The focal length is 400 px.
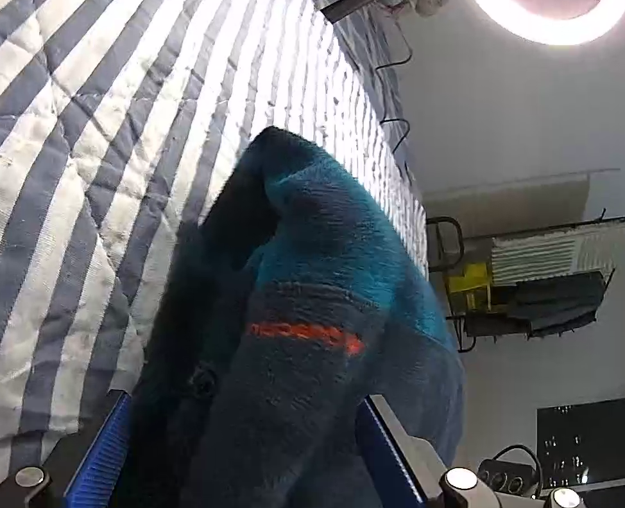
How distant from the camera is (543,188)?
2.46 m

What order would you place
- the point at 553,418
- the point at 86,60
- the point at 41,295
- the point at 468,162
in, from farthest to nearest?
the point at 553,418, the point at 468,162, the point at 86,60, the point at 41,295

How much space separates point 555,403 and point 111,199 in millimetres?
4039

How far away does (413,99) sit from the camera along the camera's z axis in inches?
78.55

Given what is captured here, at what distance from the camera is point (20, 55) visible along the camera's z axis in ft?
0.31

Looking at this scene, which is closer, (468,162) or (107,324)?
(107,324)

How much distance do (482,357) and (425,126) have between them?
2380 millimetres

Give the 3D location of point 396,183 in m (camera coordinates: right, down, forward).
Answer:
(0.152, -0.126, 0.688)

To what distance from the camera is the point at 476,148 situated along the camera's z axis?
2.27 m

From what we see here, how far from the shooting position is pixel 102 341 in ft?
0.36

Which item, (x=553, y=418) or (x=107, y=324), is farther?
(x=553, y=418)

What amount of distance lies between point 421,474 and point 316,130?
309 mm

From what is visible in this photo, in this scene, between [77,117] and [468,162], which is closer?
[77,117]

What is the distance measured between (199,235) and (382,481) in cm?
12.1

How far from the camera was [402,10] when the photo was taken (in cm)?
106.8

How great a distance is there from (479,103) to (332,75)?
188.5 centimetres

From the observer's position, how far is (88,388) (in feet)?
0.34

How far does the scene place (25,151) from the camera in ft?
0.31

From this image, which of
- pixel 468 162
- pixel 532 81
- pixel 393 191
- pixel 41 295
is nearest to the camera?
pixel 41 295

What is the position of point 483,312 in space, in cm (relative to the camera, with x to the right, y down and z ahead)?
(137.9, 42.5, 292.6)

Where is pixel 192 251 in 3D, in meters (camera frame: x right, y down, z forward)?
(-0.049, -0.001, 0.158)

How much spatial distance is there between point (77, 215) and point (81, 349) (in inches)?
1.72

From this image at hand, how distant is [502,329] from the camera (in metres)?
2.90
